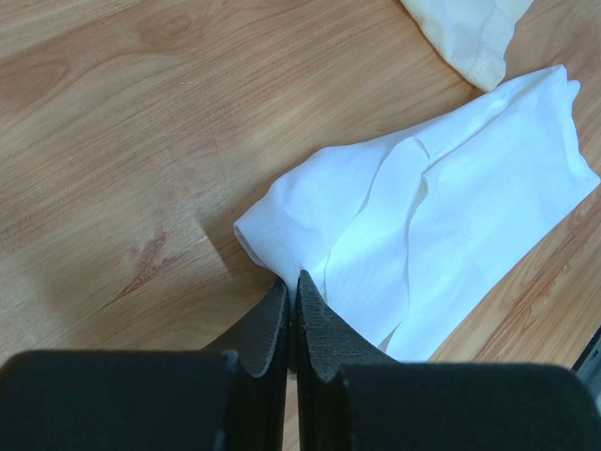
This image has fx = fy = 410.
In camera coordinates, pixel (365, 294) has a depth of 165mm.
In this image, the depth of pixel (95, 51) is roughly 122mm.
Out of pixel (543, 191) and pixel (316, 210), the one further from the camera is pixel (543, 191).
Relative to the camera, pixel (235, 119) sits at a depth of 144mm.
The camera is separated from pixel (392, 49) by 177mm.
From the lens, pixel (286, 71) is about 153mm away.
